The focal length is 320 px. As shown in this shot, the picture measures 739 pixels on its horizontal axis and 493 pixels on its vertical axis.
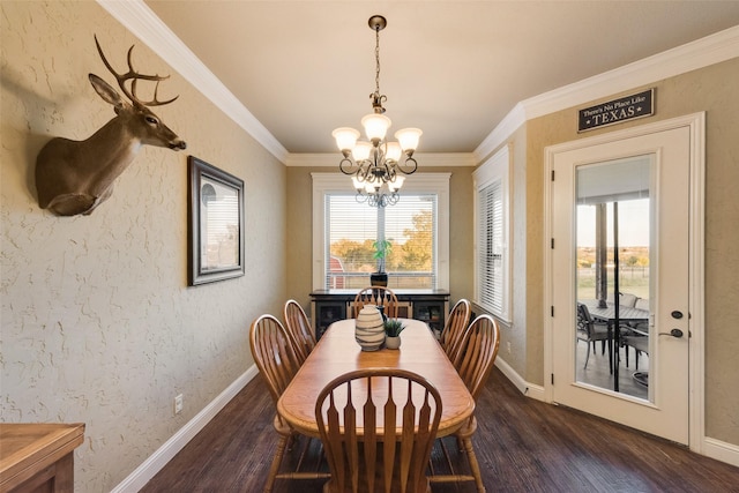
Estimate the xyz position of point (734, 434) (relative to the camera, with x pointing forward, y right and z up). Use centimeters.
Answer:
(202, 232, -119)

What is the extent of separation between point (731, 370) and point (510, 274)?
64.1 inches

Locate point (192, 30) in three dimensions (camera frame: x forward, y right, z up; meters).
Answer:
(1.96, -1.10, 1.33)

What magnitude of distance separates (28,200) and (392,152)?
1.82m

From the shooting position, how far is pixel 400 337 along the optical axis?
89.2 inches

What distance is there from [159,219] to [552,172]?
3.08 metres

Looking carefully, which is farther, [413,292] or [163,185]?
[413,292]

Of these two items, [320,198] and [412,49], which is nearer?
[412,49]

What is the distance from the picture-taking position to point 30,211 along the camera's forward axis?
1.27 metres

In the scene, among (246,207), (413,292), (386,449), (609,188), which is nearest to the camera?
(386,449)

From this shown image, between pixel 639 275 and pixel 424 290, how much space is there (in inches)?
97.0

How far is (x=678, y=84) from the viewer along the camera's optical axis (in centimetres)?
221

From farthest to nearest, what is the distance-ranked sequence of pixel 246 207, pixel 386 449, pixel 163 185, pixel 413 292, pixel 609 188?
pixel 413 292, pixel 246 207, pixel 609 188, pixel 163 185, pixel 386 449

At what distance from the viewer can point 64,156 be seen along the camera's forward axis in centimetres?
132

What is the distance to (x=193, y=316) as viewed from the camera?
7.74 ft

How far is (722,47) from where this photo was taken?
2.03 meters

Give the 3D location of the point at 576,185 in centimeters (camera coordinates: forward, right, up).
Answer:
(268, 175, 52)

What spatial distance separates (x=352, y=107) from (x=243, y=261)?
5.97ft

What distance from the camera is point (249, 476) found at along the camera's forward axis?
6.32ft

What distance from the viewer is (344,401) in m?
1.40

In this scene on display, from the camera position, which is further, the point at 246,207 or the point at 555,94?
the point at 246,207

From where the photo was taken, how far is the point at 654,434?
2.30m

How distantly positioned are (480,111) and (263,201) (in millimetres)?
2542
